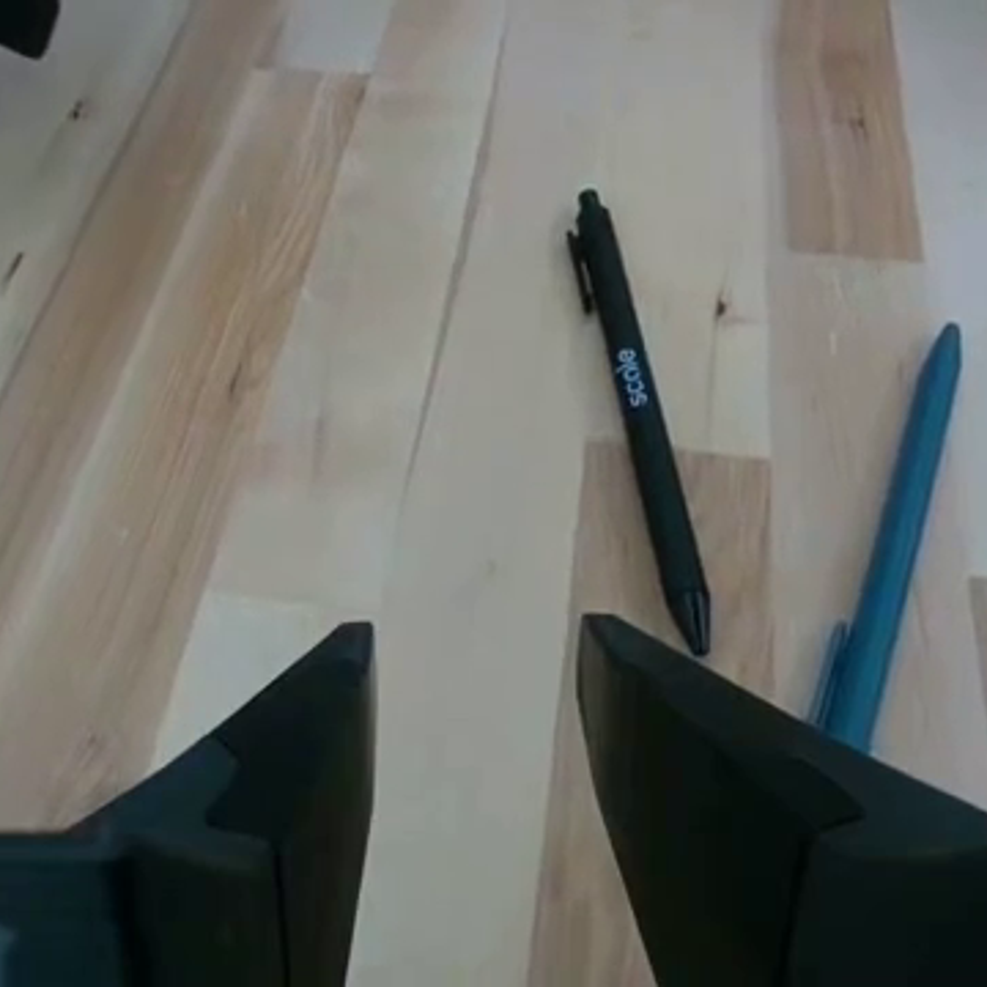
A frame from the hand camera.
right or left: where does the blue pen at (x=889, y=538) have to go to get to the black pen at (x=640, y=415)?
left

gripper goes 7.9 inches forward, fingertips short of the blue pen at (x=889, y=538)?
nope

